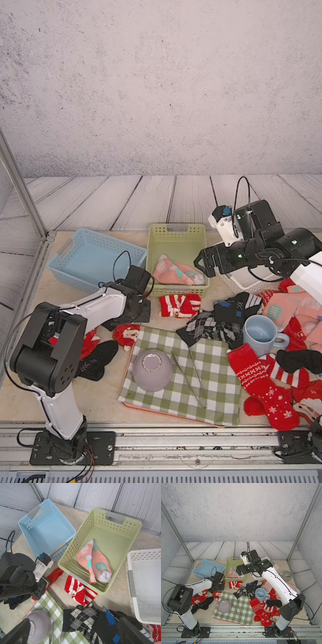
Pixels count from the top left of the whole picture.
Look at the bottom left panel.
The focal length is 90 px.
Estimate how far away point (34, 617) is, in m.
0.344
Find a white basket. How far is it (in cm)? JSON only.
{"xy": [131, 580], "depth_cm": 28.2}
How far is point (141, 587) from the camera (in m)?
0.338
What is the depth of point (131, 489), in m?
0.344
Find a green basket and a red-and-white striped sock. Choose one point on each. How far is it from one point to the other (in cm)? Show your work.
Green basket: pixel (81, 538), depth ≈ 41.8 cm
Red-and-white striped sock: pixel (78, 592), depth ≈ 35.1 cm
Offset across the image ≈ 21.3 cm
Depth offset = 41.8 - 35.1 = 6.7 cm
Distance = √(offset across the image² + depth offset²) = √(21.3² + 6.7²) = 22.3 cm
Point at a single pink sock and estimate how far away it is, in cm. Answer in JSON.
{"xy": [95, 560], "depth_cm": 37.7}
